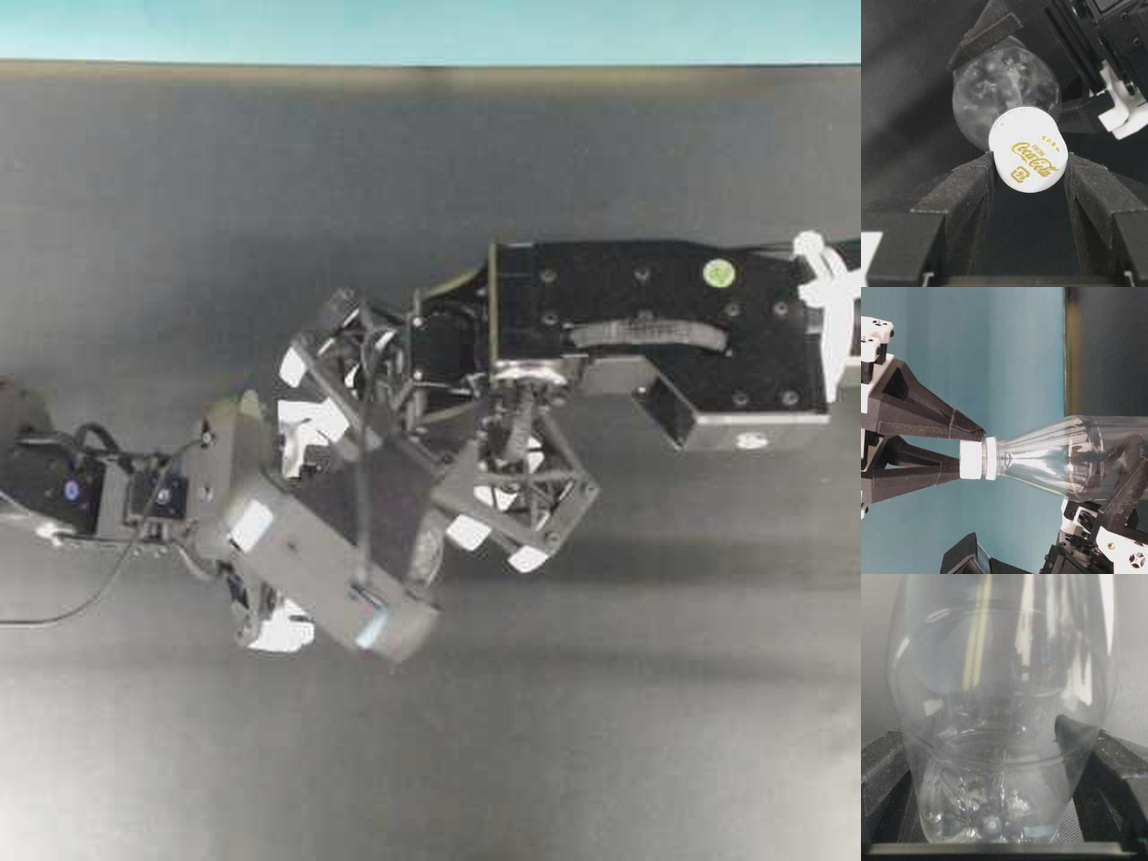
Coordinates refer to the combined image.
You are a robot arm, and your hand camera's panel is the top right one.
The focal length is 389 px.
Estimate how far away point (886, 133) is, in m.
0.356
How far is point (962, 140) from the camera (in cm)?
37.1
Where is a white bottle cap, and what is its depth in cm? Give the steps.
Location: (1029, 156)
Edge pixels: (1015, 107), (1042, 190)
Size in the image = sqrt((1042 - 1015)^2 + (190 - 107)^2) = 87 px
Real size ≈ 4.1 cm
Distance from the camera = focal length * real size / size in the image = 389 * 4.1 / 87 = 18.3 cm
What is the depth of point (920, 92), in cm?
34.7
